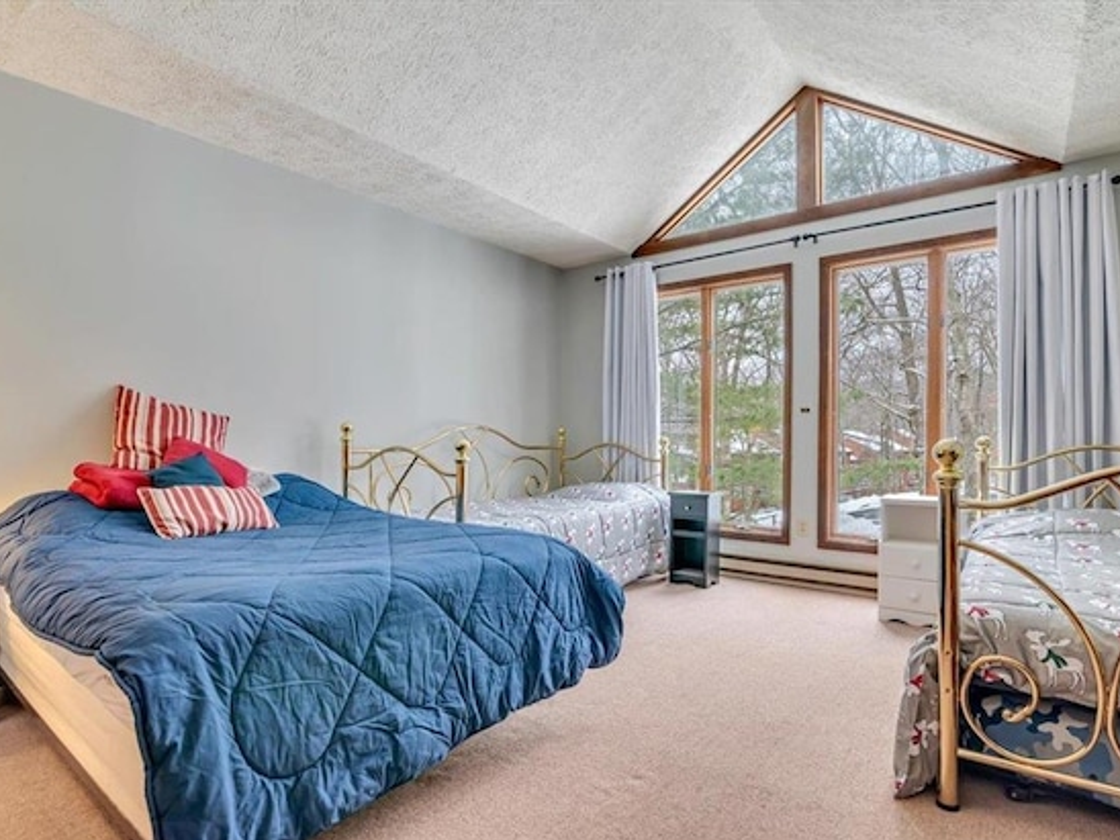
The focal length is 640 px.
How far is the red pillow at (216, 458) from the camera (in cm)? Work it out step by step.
Edges: (165, 448), (249, 478)
Real size ≈ 38.6 cm
Apparent size = √((249 - 165)² + (478 - 448)²) = 89 px
Depth = focal length × real size / apparent size = 640 × 38.6 / 89 = 277.6 cm
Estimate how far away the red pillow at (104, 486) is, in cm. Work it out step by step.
Edges: (72, 471), (150, 485)
Real size ≈ 29.5 cm
Apparent size = √((150 - 72)² + (485 - 471)²) = 79 px
Depth = focal length × real size / apparent size = 640 × 29.5 / 79 = 239.0 cm
